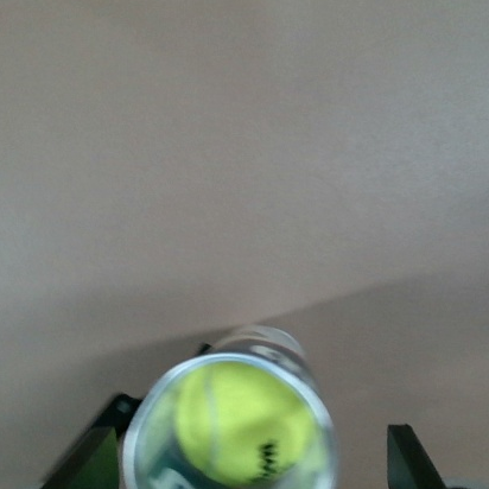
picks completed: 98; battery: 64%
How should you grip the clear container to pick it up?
Close the fingers around its sides gently but firmly, so the clear wall doesn't get crushed.
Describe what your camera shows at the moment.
A clear can with a shiny metal rim sits at the bottom of the view, with a bright yellow-green tennis ball visible inside it. Dark gripper fingers show on either side of it. The rest of the view is a plain, greyish-beige surface with a shadow across it.
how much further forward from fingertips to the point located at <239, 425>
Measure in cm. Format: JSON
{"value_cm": 3.4}
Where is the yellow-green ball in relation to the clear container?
Inside the container
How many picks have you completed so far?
You have told me 98 picks are completed.
